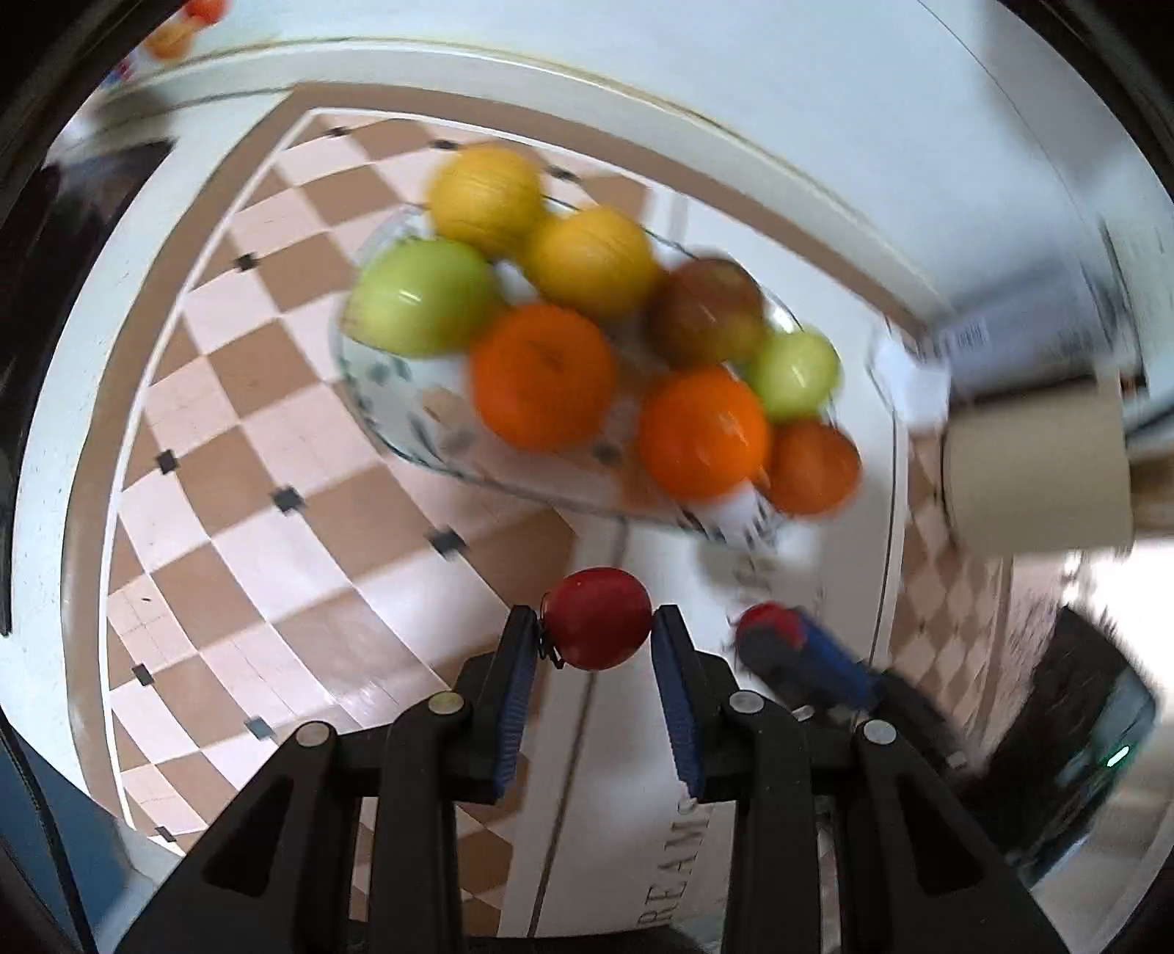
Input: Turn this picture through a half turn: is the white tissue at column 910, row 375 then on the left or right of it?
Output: left
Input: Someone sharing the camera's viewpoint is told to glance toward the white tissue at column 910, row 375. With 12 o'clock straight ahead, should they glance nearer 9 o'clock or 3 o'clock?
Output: 3 o'clock
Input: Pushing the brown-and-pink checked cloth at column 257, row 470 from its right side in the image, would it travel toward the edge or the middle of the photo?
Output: the edge
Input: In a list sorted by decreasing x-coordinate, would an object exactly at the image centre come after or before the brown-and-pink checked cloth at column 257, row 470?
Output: before
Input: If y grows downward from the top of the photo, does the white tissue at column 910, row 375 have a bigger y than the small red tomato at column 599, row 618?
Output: no
